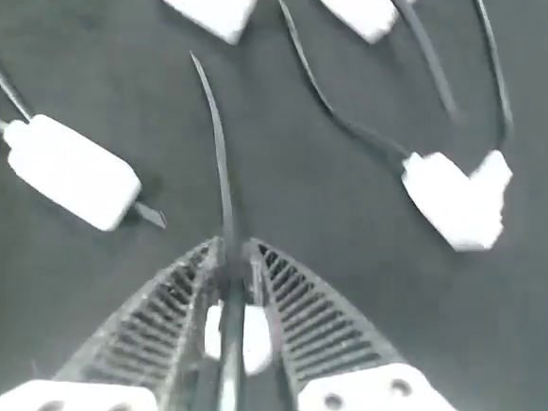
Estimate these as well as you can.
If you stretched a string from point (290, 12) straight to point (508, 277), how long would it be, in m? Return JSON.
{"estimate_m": 0.219}
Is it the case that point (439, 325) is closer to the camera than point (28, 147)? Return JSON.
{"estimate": false}
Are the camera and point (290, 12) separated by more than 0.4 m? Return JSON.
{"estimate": false}
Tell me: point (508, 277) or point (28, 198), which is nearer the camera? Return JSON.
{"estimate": "point (28, 198)"}
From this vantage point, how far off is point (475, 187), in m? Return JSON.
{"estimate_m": 0.259}
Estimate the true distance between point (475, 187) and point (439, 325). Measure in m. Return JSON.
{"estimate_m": 0.087}
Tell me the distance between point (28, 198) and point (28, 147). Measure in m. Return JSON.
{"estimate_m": 0.029}
